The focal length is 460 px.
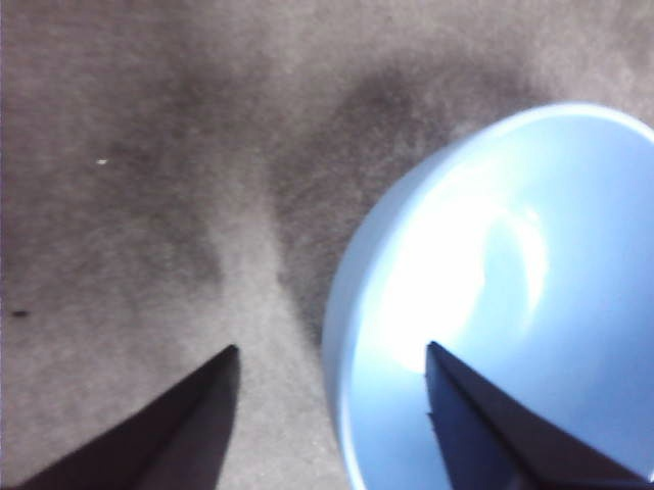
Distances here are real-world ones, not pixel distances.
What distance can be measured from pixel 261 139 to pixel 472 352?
4.31 inches

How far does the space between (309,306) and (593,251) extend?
0.107m

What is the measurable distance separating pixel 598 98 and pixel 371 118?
105mm

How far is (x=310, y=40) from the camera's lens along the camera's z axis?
0.149m

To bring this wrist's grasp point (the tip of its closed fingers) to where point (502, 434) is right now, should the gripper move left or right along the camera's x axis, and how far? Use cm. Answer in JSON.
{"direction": "right", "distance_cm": 2.7}

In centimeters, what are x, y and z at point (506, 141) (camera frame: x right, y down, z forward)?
(5.2, -3.2, 14.1)

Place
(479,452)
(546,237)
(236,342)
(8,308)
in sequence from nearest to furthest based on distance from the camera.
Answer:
(479,452), (8,308), (236,342), (546,237)

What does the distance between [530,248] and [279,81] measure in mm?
110

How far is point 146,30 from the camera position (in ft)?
0.432

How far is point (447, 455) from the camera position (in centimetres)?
10.6

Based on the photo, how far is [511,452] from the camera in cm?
7.5

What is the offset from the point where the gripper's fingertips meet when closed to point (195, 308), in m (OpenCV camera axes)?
(-0.045, -0.010, 0.023)

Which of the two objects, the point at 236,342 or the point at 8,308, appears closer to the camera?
the point at 8,308

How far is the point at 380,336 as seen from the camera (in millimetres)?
158

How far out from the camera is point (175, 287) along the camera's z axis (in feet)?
0.470

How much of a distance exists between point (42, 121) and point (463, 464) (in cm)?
13.4

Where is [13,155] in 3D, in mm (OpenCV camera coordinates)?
(-85, -24, 124)

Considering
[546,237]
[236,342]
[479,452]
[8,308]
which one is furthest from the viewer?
[546,237]

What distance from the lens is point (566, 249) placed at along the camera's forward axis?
17.5cm

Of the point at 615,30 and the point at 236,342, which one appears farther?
the point at 615,30

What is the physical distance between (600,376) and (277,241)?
131mm

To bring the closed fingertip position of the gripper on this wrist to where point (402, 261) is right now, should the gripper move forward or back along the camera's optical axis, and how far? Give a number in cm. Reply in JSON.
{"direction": "forward", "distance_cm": 3.6}

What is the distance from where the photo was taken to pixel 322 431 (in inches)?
6.62

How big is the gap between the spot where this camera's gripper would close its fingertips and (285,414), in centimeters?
5.2

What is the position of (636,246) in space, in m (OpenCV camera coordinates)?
(0.108, 0.000, 0.167)

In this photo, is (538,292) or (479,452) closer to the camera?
(479,452)

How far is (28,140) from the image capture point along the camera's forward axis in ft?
0.409
